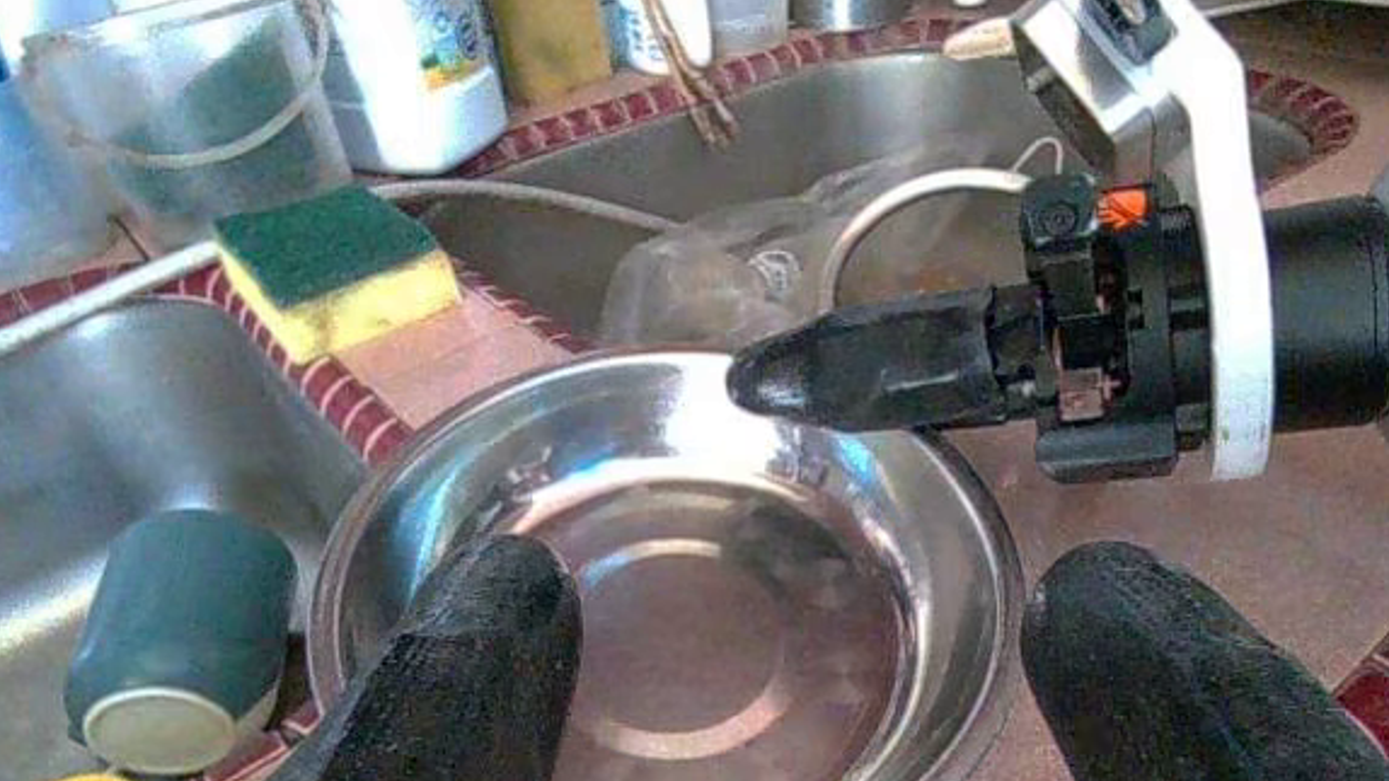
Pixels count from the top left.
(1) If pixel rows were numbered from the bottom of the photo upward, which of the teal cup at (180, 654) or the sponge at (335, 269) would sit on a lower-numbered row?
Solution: the teal cup
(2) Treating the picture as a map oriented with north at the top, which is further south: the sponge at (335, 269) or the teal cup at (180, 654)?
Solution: the teal cup
